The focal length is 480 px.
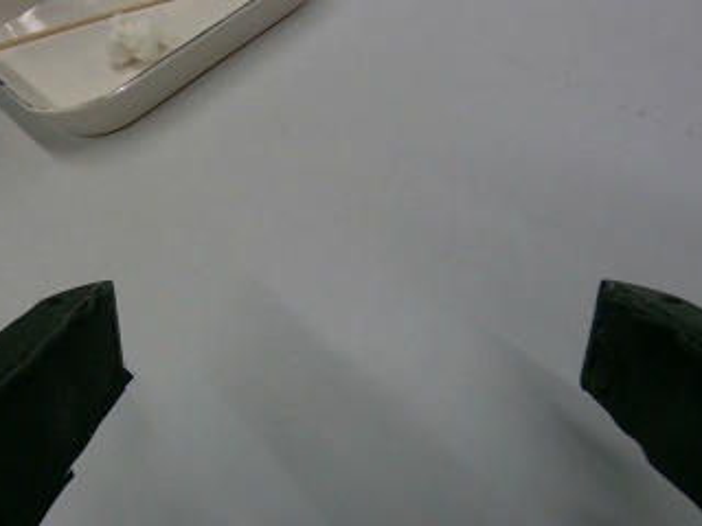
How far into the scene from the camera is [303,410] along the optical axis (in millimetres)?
113

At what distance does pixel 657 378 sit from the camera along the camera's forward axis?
0.07 metres

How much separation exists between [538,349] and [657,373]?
0.04 metres

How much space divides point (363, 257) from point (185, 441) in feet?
0.22

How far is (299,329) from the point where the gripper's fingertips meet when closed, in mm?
21

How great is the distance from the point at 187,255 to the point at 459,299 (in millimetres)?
81

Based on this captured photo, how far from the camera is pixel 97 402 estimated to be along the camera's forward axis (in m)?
0.07

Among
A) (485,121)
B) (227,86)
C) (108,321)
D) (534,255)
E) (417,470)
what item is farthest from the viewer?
(227,86)

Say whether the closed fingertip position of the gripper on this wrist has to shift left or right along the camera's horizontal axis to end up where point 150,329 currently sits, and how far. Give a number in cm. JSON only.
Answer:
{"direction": "left", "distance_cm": 5.5}

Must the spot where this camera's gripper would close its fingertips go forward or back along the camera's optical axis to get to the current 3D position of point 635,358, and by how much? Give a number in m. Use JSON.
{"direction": "back", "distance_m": 0.035}

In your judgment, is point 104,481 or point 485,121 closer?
point 104,481

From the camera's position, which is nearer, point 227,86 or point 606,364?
point 606,364

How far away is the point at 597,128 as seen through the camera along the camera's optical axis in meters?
0.16

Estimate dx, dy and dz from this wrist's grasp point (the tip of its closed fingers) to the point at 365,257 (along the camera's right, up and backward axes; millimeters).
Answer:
(6, 8, -25)

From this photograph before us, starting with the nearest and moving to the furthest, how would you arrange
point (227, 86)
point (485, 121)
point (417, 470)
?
point (417, 470)
point (485, 121)
point (227, 86)

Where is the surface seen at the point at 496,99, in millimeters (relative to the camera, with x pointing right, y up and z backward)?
(50, 57, -171)

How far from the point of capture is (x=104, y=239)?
0.15 metres

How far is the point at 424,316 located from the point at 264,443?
51mm

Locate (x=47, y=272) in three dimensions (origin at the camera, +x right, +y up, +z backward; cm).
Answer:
(-9.8, -0.3, -14.4)

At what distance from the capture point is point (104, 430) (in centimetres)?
11.4

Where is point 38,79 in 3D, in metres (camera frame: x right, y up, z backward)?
(-0.144, 0.085, -0.206)

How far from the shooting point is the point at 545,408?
0.11 meters

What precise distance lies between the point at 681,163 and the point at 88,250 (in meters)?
0.18

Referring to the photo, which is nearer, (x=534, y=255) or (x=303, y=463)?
(x=303, y=463)

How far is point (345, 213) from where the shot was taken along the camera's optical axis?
14.7 cm

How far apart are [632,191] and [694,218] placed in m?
0.02

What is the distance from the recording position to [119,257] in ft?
0.48
